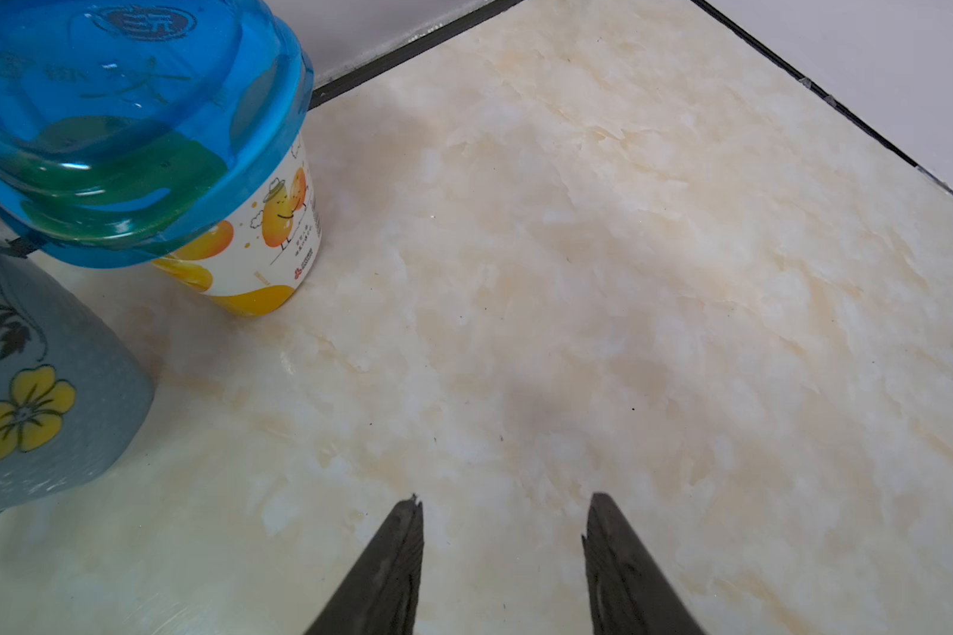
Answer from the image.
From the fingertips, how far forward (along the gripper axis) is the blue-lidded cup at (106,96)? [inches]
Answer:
2in
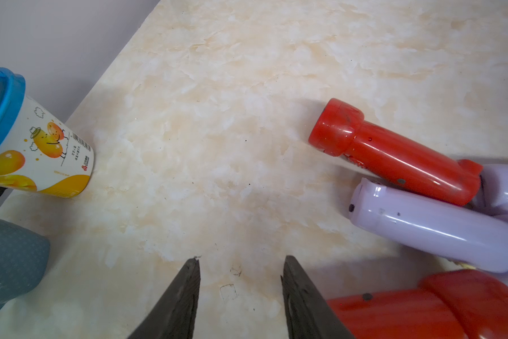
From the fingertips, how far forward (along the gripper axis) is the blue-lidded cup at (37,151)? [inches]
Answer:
4in
